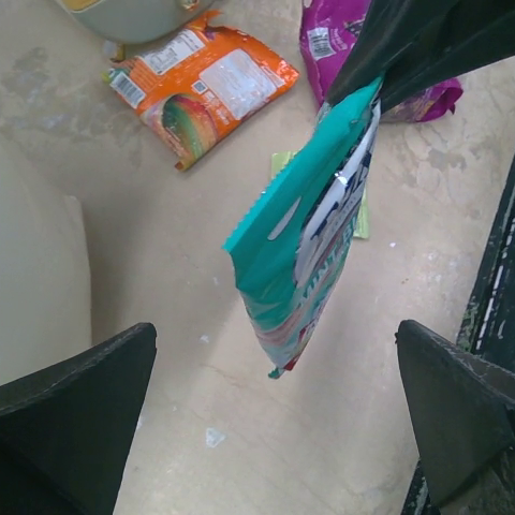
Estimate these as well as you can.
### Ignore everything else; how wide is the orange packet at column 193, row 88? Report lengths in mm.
105 mm

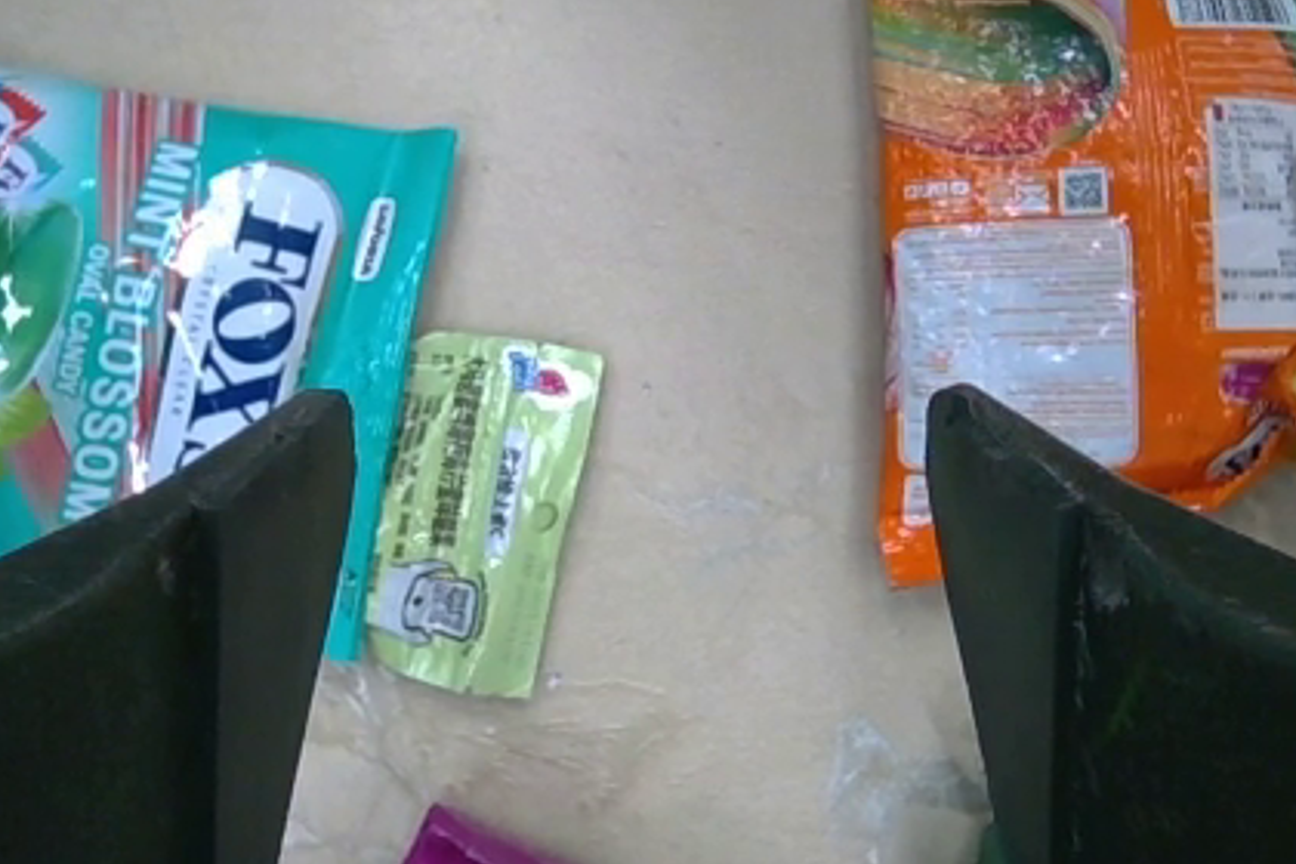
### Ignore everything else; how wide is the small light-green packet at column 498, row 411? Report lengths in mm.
45 mm

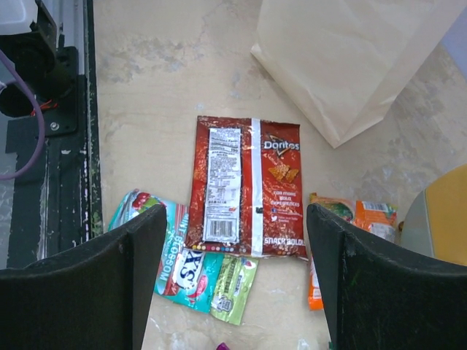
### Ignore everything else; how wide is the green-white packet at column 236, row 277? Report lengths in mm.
45 mm

